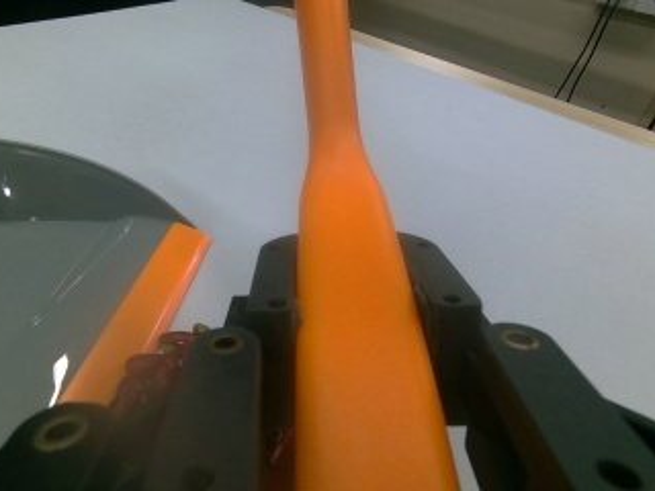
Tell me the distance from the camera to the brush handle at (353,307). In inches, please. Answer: 3.3 in
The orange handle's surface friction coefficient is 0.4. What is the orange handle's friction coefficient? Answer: The orange handle's friction coefficient is 0.4.
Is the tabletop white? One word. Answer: Yes
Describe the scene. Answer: A black gripper is positioned around a long orange handle above a pale table. To the left is a shiny grey object with an orange strip along its edge. Thin dark cables hang in the background beyond the table.
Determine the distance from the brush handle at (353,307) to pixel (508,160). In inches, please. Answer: 8.9 in
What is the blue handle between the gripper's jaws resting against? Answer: The handle between the jaws is orange, not blue.
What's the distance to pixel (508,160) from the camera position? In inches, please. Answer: 10.8 in
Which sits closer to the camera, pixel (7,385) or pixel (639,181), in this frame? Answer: pixel (7,385)
